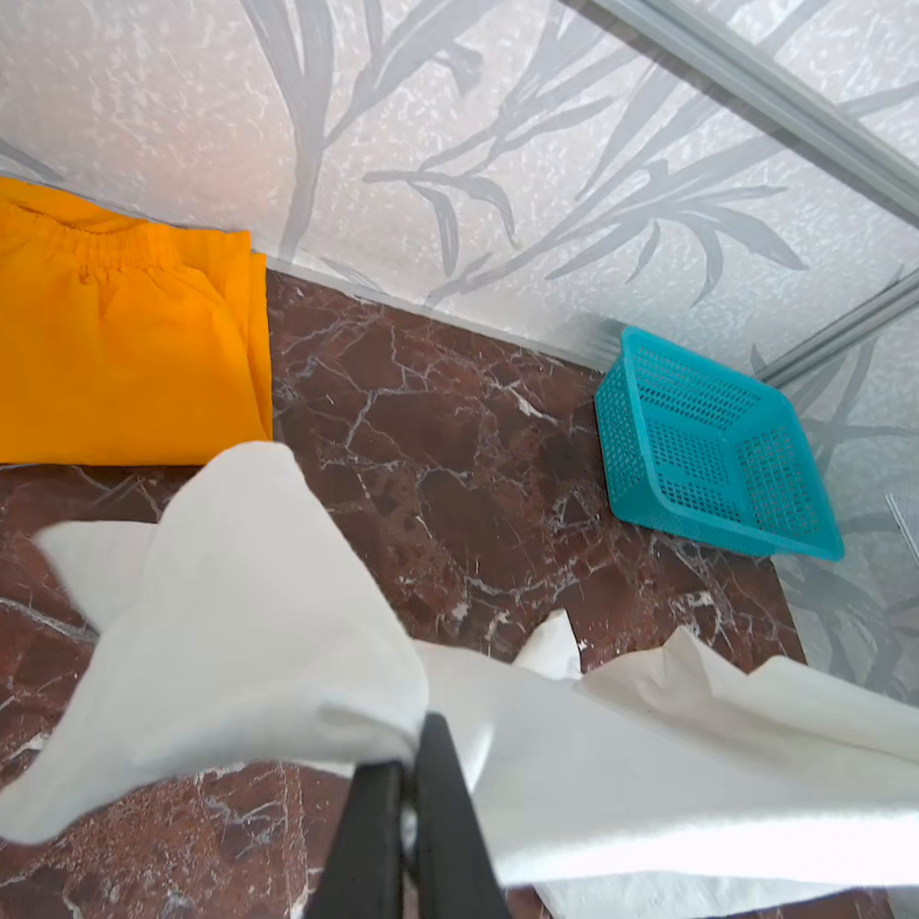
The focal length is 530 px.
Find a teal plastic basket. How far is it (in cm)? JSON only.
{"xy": [714, 476], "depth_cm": 84.1}
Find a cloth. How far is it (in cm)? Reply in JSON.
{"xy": [76, 335], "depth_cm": 45.6}
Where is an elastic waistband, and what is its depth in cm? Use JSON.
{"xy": [140, 245], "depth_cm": 51.2}
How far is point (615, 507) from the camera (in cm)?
70.6
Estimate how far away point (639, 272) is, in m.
0.730
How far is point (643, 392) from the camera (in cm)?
81.5
